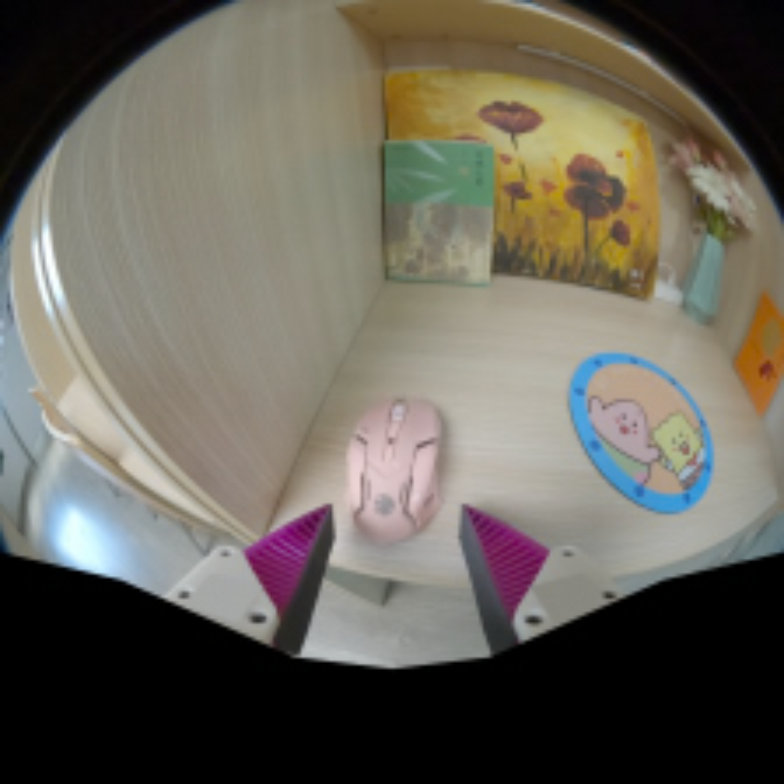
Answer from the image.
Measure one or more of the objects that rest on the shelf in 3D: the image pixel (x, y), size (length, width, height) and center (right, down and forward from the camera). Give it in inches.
pink computer mouse: [397, 446]; [4.3, 2.5, 1.6]; [0.1, 2.1, 8.6] in

